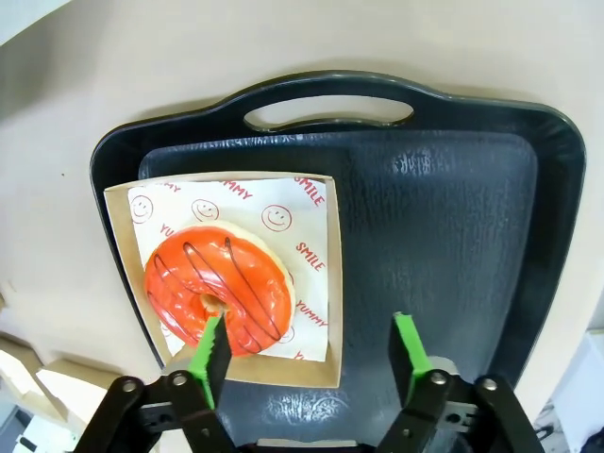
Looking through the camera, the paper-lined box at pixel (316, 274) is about 20.0 cm away.
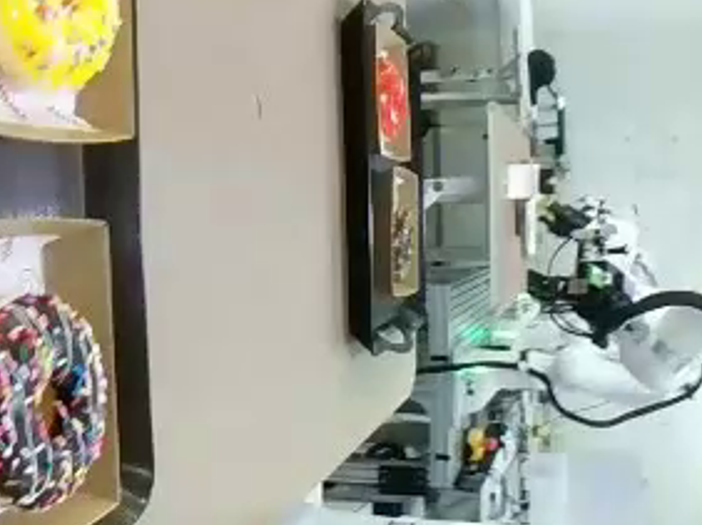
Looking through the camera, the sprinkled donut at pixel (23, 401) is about 34.8 cm away.
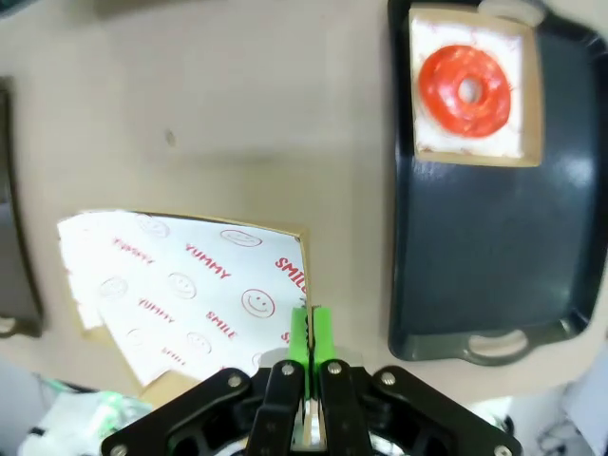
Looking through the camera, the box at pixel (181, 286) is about 16.3 cm away.
